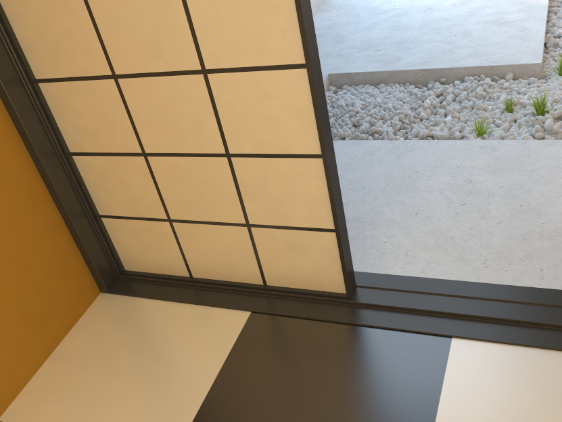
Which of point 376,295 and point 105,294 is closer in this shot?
point 376,295

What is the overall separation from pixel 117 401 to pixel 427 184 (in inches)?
63.0

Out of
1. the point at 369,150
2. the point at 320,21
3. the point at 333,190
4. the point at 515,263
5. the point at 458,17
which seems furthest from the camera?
the point at 320,21

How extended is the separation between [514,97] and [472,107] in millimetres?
232

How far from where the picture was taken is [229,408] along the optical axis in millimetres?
1695

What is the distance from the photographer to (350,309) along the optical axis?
6.30ft

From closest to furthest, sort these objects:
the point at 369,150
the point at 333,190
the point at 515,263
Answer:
1. the point at 333,190
2. the point at 515,263
3. the point at 369,150

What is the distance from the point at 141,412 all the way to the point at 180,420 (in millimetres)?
140

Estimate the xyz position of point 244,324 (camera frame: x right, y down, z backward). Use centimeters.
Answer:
(-12, 38, -197)

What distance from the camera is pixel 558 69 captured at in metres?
3.29

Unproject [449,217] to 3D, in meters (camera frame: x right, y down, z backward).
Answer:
(0.68, 0.03, -2.44)

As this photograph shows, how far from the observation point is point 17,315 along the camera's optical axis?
1.89m

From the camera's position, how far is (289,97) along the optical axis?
1596 mm

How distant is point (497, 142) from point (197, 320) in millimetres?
1667

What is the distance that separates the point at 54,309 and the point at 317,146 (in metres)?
1.10

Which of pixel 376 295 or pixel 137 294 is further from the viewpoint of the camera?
pixel 137 294

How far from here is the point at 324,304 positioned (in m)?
1.97

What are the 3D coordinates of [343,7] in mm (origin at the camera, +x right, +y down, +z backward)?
(478, -1563, -4738)

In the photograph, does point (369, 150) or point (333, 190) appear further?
point (369, 150)

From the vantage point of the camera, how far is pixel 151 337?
2.01 meters

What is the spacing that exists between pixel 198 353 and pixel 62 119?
2.86ft

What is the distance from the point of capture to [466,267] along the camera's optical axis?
2.18m

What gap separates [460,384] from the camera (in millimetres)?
1613
